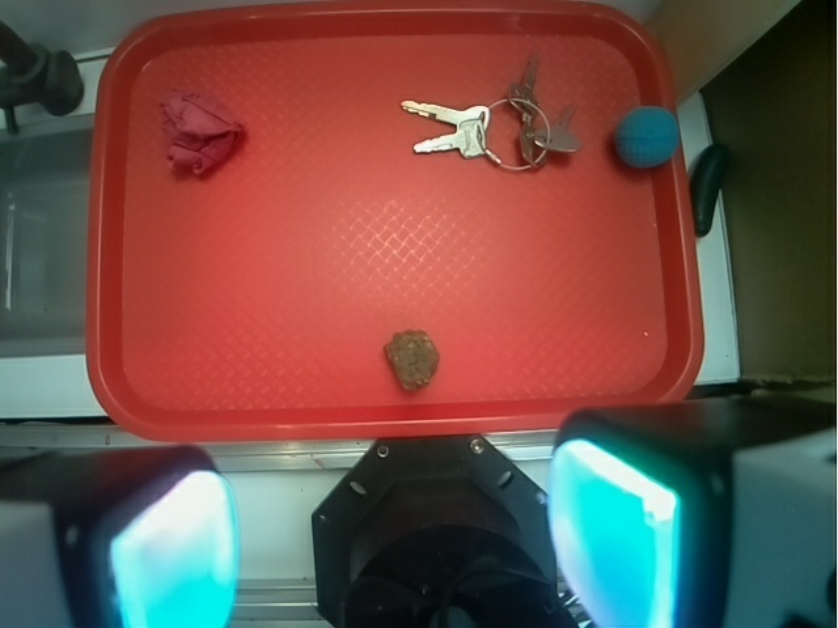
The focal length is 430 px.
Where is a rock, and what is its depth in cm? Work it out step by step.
Position in the image: (410, 357)
Edge pixels: (400, 332), (427, 385)
Size in the image = √((427 - 400)² + (385 - 332)²) = 59 px
True size ≈ 3.7 cm
Depth = focal length · true size / size in the image = 430 · 3.7 / 59 = 27.0 cm
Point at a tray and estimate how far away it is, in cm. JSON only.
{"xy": [392, 425], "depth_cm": 27.4}
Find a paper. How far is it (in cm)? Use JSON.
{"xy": [202, 130], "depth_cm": 28.1}
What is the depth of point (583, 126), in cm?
30.5
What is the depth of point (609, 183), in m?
0.302
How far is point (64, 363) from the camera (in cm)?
28.7
